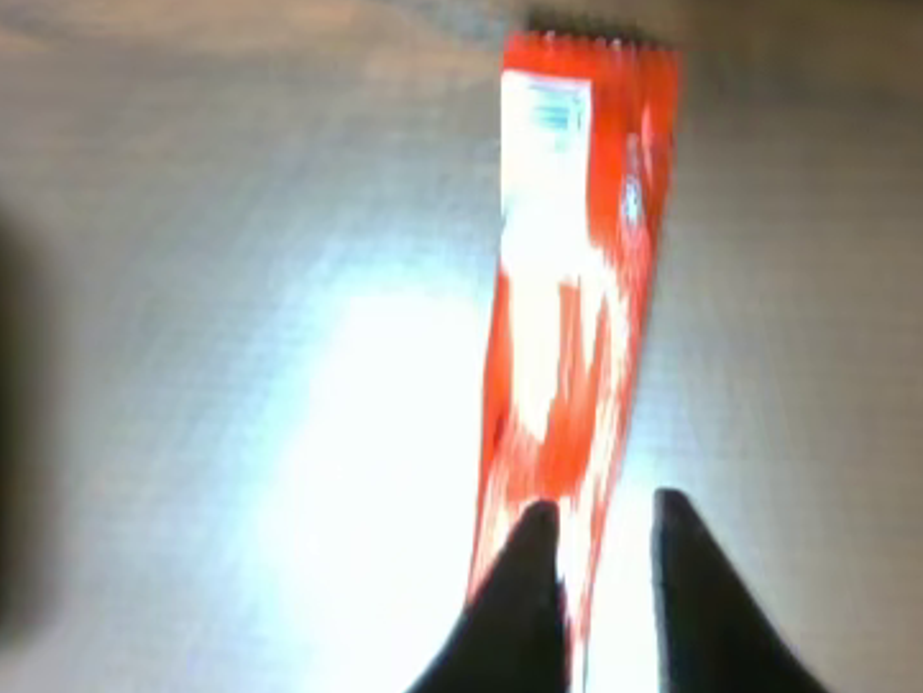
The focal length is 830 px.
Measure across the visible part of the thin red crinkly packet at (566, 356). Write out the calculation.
Actual span ≈ 3.0 cm
Opposite edges: (488, 349), (638, 363)
Span in pixels = √((638 - 488)² + (363 - 349)²) = 151 px
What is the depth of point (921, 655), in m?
0.183
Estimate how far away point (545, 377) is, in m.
0.160
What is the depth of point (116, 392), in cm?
17.5
